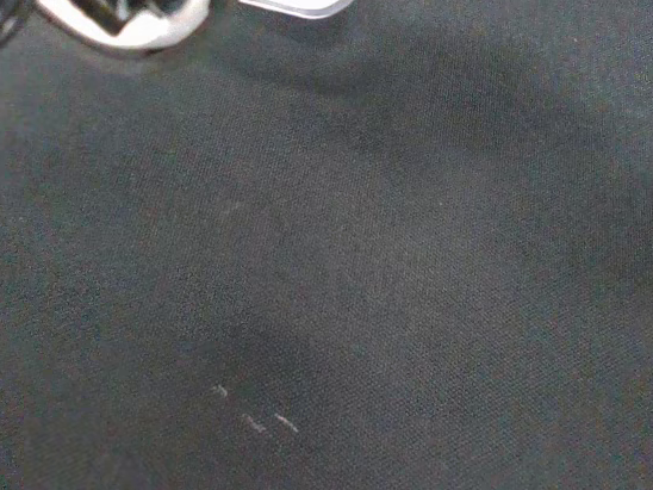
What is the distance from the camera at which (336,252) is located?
0.561 ft

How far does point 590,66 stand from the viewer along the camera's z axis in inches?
8.13

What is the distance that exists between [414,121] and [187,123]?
2.28 inches

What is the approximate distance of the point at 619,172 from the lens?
0.193 m

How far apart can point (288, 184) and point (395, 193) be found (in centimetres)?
2.6

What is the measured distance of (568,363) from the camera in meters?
0.168

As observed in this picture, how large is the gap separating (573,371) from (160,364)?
0.093m

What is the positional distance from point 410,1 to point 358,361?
0.107 meters

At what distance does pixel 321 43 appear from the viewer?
19.6cm

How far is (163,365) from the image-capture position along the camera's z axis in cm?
15.4

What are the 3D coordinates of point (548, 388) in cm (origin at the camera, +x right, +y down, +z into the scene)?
(5.0, 3.2, 16.5)

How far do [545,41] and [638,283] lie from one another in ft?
0.244

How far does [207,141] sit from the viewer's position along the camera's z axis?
0.585 ft

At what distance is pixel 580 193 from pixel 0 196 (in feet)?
0.461

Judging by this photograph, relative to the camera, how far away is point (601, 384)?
0.167 meters

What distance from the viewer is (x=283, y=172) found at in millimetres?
178

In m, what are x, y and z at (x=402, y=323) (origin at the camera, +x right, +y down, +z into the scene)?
(0.017, 0.018, 0.166)

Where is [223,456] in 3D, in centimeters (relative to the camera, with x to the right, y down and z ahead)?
(-2.1, 4.3, 14.8)
